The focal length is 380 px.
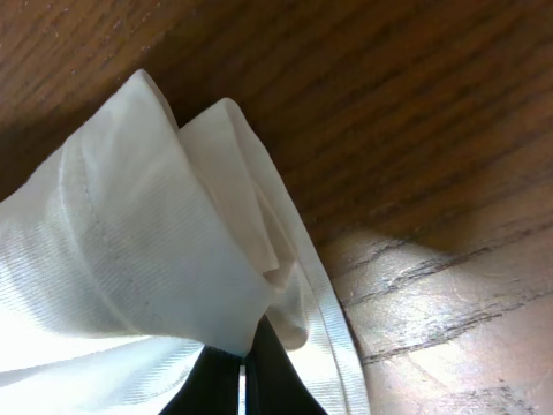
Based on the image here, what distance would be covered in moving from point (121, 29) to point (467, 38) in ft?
0.229

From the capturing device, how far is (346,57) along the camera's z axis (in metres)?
0.074

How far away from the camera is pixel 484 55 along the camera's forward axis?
0.070 metres

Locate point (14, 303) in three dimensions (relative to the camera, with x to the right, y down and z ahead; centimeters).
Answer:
(-6.1, 2.3, 8.1)

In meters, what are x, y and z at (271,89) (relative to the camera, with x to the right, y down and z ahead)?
(-0.001, -0.025, 0.079)

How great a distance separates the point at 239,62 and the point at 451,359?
8.5 centimetres

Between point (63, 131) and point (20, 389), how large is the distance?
0.087 m

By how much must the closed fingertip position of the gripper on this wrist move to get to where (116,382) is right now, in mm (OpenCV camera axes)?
(-39, 19, 15)

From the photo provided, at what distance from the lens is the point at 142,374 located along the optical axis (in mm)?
107

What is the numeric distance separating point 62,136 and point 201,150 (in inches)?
1.67

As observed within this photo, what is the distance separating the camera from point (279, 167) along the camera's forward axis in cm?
8.5

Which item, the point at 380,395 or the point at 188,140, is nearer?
the point at 188,140

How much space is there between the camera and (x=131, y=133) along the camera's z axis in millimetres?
75

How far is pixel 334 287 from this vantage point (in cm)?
9.3

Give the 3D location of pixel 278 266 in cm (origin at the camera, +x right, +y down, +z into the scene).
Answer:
(0.0, 1.3, 8.4)

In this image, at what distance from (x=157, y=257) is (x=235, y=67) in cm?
4.3

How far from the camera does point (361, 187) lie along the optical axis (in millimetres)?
83

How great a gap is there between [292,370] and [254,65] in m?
0.060

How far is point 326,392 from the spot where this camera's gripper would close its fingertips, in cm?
2.9

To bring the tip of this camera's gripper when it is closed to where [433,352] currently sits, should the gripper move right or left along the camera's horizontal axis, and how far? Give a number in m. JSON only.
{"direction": "right", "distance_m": 0.047}

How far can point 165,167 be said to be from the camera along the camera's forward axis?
0.242ft

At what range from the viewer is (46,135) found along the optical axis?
9.3cm

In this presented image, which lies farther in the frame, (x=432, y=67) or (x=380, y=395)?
(x=380, y=395)

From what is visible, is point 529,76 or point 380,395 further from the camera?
point 380,395

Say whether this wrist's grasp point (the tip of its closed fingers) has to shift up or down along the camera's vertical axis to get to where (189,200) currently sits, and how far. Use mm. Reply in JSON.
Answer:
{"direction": "up", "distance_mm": 36}
